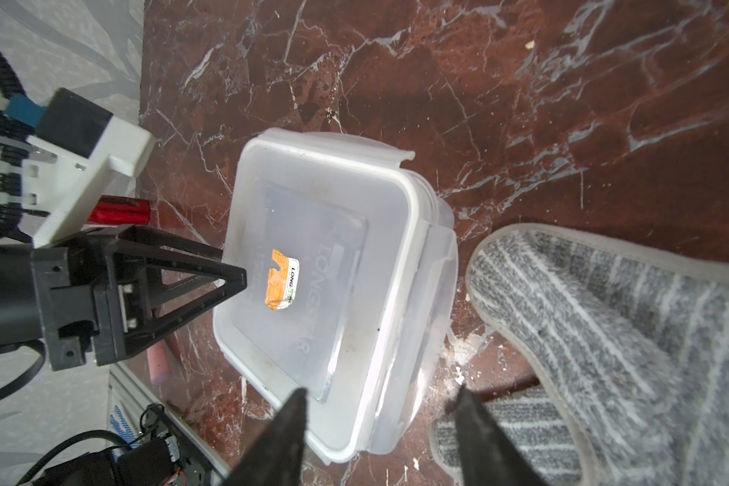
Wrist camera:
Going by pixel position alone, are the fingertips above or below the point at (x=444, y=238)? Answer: Below.
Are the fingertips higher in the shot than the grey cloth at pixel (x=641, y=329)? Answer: No.
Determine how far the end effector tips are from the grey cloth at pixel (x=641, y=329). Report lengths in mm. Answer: ~151mm.
